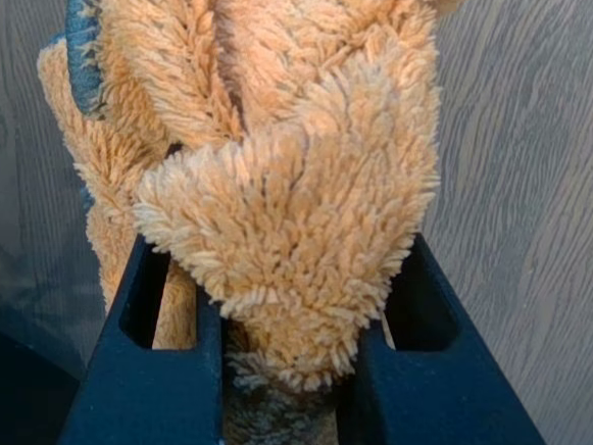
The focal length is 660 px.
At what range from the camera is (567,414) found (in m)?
0.528

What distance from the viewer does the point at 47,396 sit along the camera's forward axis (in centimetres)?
47.8

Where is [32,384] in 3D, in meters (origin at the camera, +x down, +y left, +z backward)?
(0.118, 0.194, -0.471)

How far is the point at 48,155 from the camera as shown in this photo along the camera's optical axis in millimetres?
413

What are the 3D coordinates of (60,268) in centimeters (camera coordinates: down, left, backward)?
(3.3, 16.9, -45.8)

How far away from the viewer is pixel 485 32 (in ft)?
1.232

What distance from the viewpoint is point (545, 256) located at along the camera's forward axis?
1.490ft

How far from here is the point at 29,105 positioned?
1.310 ft

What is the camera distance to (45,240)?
0.444 m

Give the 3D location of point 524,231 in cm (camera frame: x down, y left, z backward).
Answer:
(0.4, -14.4, -44.3)

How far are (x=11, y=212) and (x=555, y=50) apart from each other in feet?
1.168

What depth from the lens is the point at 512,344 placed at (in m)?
0.491

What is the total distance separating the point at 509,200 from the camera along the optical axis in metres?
0.431

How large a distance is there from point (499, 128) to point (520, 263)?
101 mm
